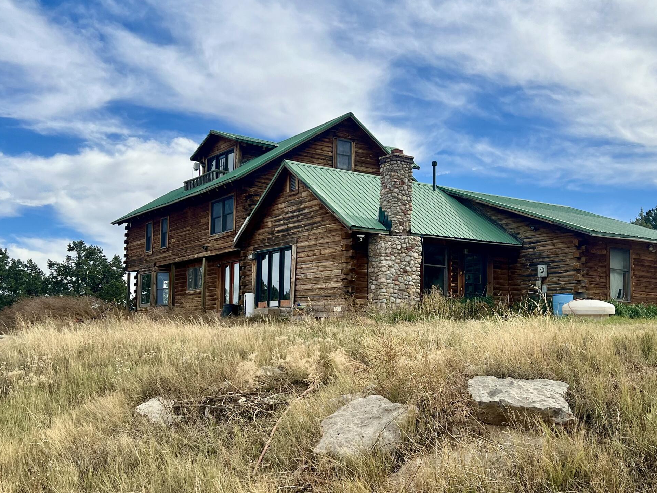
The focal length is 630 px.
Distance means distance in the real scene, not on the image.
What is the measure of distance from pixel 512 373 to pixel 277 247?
18.0 meters

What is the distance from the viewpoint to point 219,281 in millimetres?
28478

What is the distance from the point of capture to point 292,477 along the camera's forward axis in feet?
15.5

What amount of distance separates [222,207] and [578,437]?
2630 cm

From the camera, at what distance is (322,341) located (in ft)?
30.7

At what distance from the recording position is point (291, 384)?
24.4ft

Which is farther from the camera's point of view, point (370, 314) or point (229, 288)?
point (229, 288)

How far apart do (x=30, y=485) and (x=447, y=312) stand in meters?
12.9

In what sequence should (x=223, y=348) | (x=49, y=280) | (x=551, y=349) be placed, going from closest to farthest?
1. (x=551, y=349)
2. (x=223, y=348)
3. (x=49, y=280)

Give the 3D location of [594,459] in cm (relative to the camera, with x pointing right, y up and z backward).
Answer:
(183, -147, -421)

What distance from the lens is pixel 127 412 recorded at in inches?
292

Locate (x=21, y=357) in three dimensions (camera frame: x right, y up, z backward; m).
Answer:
(-5.99, -2.17, -12.23)

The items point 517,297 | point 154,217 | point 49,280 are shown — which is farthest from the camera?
point 49,280

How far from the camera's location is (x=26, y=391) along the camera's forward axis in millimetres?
9550

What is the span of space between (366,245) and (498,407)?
15.4m

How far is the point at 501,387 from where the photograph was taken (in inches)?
215

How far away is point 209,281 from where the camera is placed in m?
29.0

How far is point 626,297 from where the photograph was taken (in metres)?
23.0

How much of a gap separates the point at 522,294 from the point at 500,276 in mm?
1051

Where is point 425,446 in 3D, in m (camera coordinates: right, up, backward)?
(0.75, -1.55, -4.77)

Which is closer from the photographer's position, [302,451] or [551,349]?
[302,451]

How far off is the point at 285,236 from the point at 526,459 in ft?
63.1

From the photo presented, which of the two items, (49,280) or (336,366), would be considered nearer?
(336,366)
